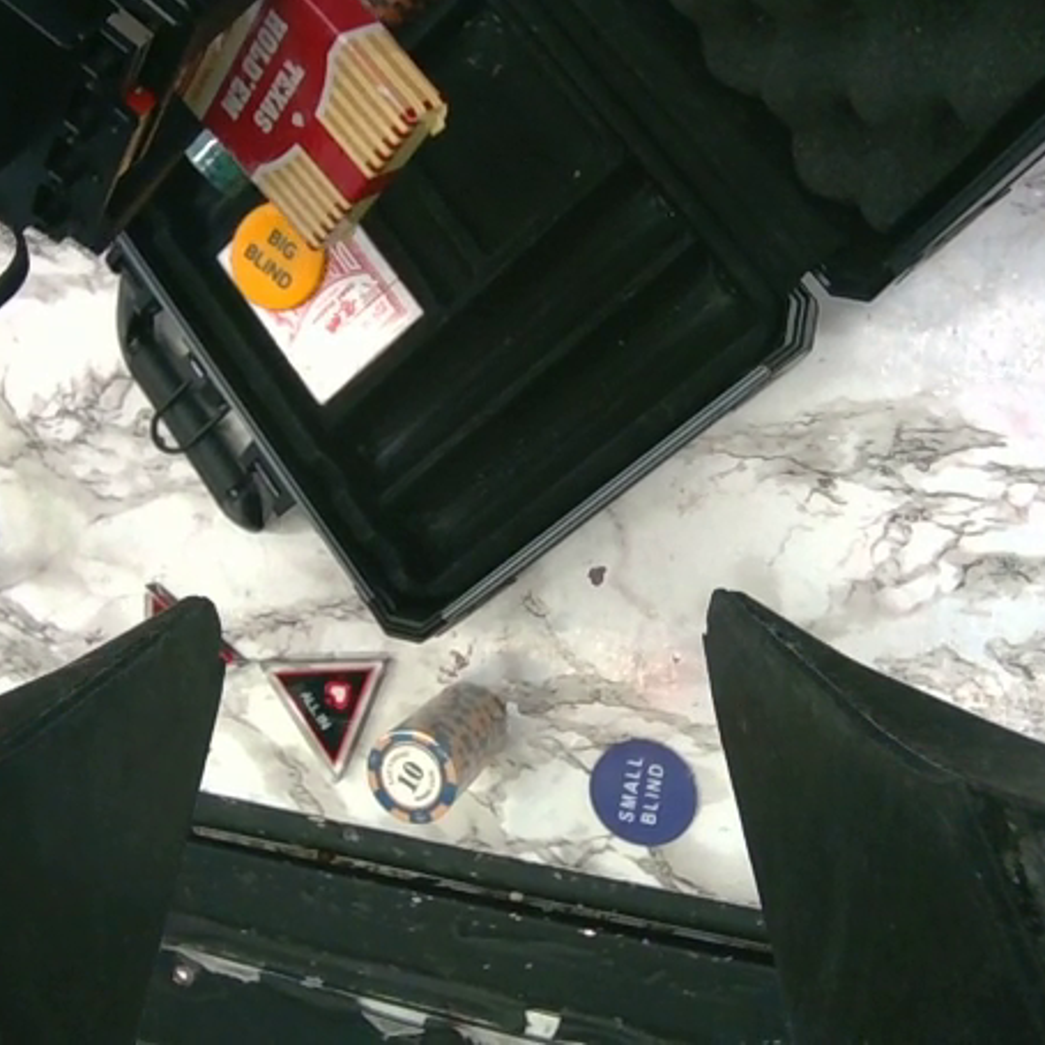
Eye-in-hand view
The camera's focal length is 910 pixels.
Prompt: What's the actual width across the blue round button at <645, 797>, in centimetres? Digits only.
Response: 5

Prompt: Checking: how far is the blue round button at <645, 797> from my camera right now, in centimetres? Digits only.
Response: 40

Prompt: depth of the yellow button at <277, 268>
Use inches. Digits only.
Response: 16

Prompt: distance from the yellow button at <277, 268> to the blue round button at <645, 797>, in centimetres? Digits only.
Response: 29

